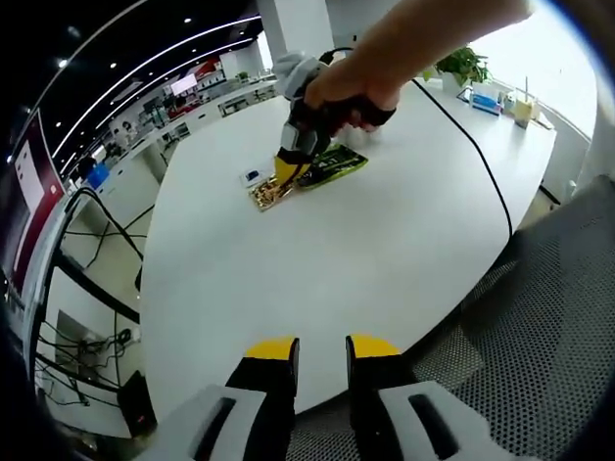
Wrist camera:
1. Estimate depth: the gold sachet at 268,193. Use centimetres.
Around 29.4 centimeters.
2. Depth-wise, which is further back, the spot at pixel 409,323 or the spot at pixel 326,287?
The farther one is the spot at pixel 326,287.
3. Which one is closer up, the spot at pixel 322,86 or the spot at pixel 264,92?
It's the spot at pixel 322,86.
